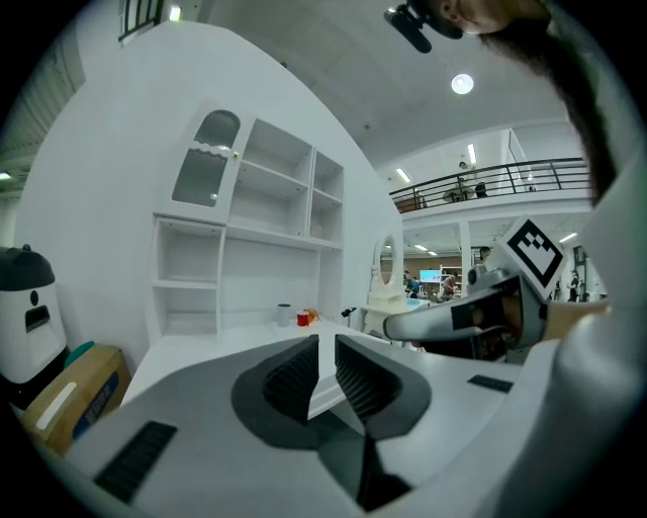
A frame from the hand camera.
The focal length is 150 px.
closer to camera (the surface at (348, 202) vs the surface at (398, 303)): The surface at (348, 202)
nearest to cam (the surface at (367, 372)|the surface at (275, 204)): The surface at (367, 372)
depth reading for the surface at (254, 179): 29.3in
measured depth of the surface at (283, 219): 38.9in
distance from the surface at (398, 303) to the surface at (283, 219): 62.0in
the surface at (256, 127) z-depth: 26.7in
